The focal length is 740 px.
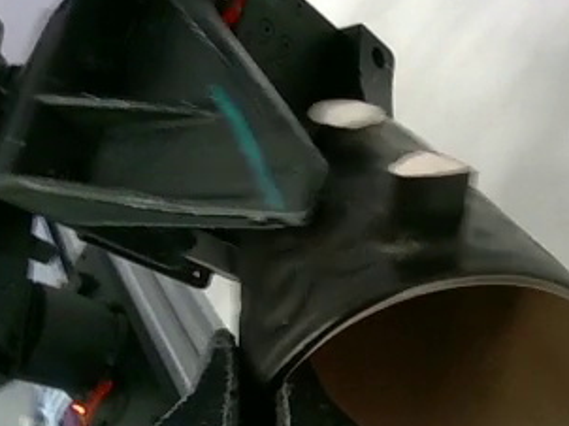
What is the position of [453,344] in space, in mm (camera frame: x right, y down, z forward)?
(39, 31, 171)

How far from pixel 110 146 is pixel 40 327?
296 millimetres

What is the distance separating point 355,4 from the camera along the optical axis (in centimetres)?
44.0

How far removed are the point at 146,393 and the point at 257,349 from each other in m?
0.328

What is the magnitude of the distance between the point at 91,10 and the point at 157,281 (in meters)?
0.323

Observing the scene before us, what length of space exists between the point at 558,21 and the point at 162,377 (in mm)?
283

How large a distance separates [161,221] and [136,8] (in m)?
0.060

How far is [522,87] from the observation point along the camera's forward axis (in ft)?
1.076

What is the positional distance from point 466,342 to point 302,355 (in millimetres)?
65

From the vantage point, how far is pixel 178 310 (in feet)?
1.504

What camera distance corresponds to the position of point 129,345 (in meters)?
0.465

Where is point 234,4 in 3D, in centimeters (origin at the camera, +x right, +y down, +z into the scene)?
(-1.5, -6.2, 22.5)

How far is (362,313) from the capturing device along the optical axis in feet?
0.382

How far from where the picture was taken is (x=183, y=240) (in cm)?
21.4

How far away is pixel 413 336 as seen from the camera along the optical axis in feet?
0.572

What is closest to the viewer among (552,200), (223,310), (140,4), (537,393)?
(537,393)

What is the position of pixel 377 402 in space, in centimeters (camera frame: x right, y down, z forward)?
(2.1, 4.3, 16.7)

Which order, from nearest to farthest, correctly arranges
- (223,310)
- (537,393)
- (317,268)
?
(317,268)
(537,393)
(223,310)

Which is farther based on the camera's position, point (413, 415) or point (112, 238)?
point (112, 238)

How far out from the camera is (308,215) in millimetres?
133

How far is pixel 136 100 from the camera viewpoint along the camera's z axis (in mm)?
165

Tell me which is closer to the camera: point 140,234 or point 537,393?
point 537,393
